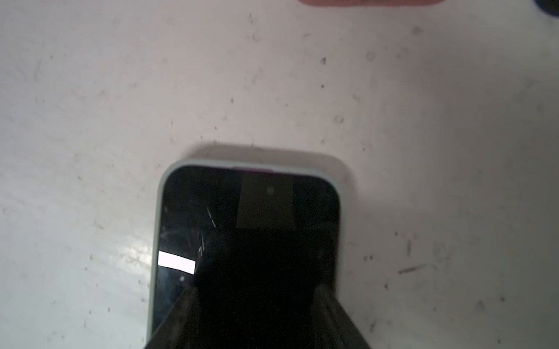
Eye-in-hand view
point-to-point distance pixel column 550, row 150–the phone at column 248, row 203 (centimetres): 11.7
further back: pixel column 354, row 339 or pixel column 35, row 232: pixel column 35, row 232
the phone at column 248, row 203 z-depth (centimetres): 9.0
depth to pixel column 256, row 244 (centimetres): 9.2
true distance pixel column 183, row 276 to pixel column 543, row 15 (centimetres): 16.5
